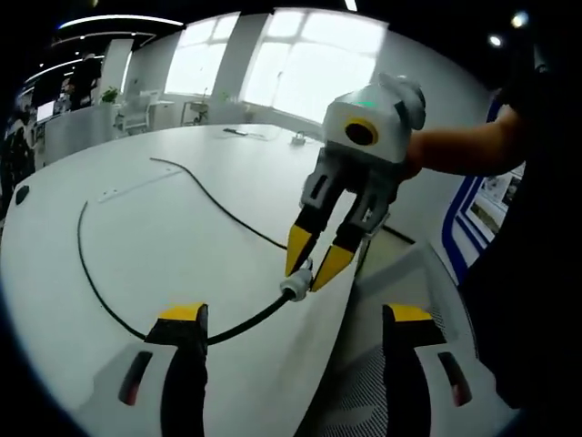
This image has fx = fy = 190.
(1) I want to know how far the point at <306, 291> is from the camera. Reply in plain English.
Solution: 155 mm.
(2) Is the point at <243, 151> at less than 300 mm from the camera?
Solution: No
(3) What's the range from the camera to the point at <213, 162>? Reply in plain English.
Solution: 649 mm.
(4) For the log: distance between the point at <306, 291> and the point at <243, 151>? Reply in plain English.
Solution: The distance is about 841 mm.
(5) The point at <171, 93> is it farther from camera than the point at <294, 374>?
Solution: Yes
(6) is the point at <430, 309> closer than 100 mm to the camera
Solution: No
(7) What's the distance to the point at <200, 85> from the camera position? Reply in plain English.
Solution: The depth is 2618 mm.
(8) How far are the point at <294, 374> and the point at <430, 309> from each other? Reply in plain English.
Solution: That's roughly 206 mm.
